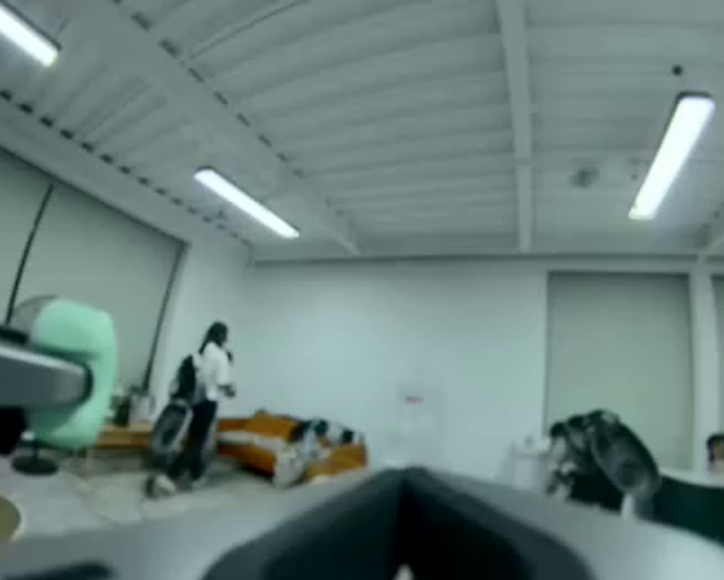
checking depth order, the point at 450,468 or the point at 262,233 nearer the camera? Answer: I'd say the point at 450,468.
When you look at this photo, can you tell me which of the two, the point at 187,71 or the point at 401,264, is positioned farther away from the camera that took it? Answer: The point at 401,264, I'd say.
Depth-wise, which is further back, the point at 446,257 or the point at 563,129? Answer: That's the point at 446,257.
Is the point at 470,253 less than 30 ft out from the lens? Answer: Yes.
How far apart are the point at 470,253 and the point at 262,233 in real space, point to point? Answer: 8.8 ft
Length of the straight line joining the point at 446,257 and the point at 450,468? Answer: Around 7.3 ft, point to point.
